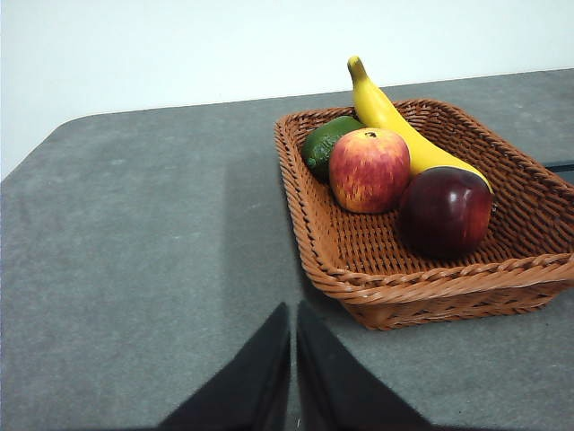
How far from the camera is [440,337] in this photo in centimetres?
26.0

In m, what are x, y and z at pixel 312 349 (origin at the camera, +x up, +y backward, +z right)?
(-0.030, -0.092, 0.004)

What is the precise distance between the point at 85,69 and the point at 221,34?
0.22 meters

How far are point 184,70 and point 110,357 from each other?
53.5 centimetres

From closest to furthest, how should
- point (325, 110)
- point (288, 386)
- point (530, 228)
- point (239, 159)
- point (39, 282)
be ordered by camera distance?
1. point (288, 386)
2. point (530, 228)
3. point (39, 282)
4. point (325, 110)
5. point (239, 159)

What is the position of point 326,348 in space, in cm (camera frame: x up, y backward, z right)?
(-3.0, -9.2, 0.7)

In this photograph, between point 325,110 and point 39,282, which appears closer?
point 39,282

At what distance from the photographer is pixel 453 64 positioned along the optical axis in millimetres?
738

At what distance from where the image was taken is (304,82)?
716 millimetres

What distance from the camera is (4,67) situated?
63.3cm

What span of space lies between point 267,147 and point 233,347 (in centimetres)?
32.4

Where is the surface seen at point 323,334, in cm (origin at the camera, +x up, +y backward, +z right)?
(-2.9, -9.9, 0.7)

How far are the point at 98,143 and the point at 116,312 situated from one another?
0.37m

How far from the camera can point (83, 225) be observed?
0.40m

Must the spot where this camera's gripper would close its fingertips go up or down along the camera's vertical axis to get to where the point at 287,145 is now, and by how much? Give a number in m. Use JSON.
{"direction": "up", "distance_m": 0.094}

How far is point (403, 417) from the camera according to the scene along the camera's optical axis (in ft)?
0.22

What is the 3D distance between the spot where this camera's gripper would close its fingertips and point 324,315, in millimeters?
163

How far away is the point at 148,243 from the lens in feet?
1.20

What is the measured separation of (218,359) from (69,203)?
0.28 meters

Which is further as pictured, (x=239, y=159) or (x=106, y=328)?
(x=239, y=159)

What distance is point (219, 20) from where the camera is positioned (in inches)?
25.29

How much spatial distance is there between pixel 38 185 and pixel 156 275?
25.5cm

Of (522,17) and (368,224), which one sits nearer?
(368,224)

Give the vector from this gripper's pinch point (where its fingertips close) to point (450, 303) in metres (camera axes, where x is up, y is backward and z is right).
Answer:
(-0.023, -0.120, 0.092)

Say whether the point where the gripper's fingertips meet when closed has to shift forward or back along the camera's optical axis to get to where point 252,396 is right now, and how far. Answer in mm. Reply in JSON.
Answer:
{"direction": "back", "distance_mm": 48}

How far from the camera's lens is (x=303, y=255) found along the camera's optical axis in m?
0.24

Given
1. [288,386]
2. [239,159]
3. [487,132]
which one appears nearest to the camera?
[288,386]
